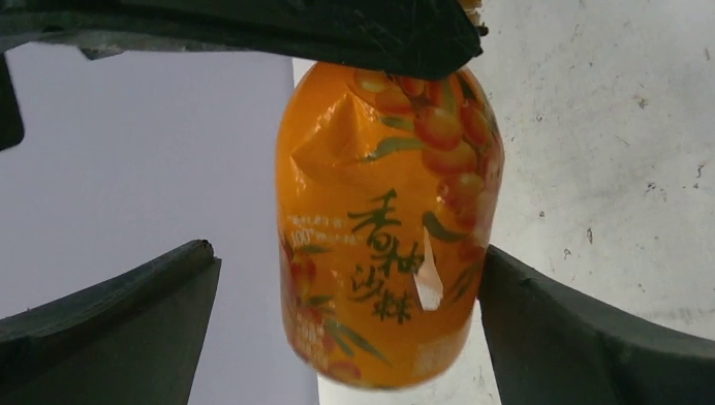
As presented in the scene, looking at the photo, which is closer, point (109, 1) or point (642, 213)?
point (109, 1)

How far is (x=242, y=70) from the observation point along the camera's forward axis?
33.26 inches

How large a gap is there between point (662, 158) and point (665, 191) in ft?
0.068

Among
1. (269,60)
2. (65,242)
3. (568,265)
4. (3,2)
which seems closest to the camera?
(3,2)

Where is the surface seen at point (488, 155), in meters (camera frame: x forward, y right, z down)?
(0.107, 0.031, -0.011)

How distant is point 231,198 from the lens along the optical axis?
769 millimetres

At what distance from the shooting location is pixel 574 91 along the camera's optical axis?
332mm

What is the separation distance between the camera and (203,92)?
797 millimetres

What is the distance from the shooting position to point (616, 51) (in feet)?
0.999

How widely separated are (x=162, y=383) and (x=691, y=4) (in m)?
0.334

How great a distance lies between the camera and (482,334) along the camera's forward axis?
1.357 feet

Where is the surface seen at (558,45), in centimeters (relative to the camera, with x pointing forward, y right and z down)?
(34.6, 15.7, -12.2)

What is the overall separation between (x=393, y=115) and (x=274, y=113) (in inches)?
30.90

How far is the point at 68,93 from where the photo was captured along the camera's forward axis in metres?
0.692

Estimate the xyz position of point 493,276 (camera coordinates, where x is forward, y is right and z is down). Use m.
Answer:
(0.125, 0.038, 0.021)

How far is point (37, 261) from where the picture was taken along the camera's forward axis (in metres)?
0.616

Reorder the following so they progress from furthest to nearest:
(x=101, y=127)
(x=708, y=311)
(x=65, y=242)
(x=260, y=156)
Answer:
(x=260, y=156) → (x=101, y=127) → (x=65, y=242) → (x=708, y=311)

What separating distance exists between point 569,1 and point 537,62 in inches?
1.92

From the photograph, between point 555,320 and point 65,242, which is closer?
point 555,320

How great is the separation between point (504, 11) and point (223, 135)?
1.785ft

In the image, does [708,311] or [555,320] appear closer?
[555,320]

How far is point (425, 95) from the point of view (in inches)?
3.93

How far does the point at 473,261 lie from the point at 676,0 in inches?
10.50
